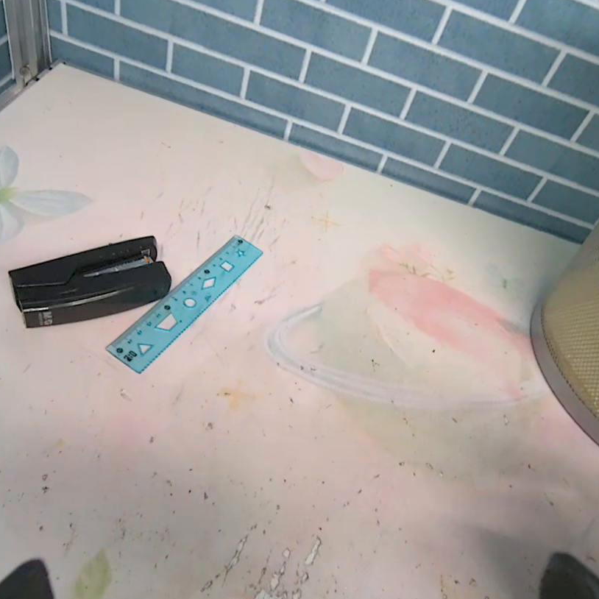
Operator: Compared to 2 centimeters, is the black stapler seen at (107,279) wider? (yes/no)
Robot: yes
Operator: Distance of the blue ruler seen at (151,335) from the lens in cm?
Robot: 35.7
